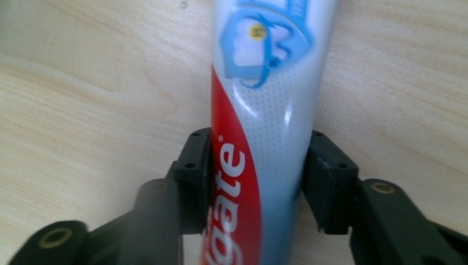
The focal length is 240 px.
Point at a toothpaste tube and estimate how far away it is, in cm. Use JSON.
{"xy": [272, 32], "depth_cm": 6.8}
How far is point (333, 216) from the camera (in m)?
0.07
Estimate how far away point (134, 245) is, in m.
0.05
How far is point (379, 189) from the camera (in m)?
0.07
